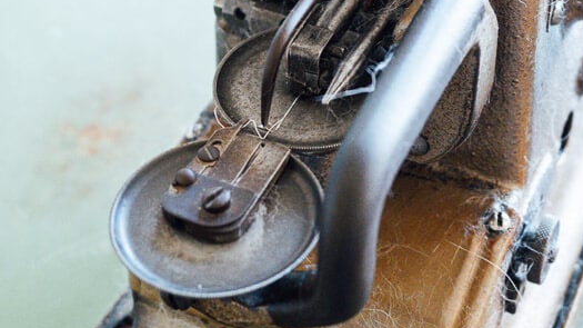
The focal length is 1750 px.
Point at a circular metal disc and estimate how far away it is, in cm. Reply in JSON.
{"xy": [213, 260], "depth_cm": 46.9}
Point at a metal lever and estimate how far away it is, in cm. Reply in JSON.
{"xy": [383, 156], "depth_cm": 44.1}
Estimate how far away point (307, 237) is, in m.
0.475
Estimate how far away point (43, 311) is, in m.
0.605
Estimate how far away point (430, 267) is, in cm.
52.6
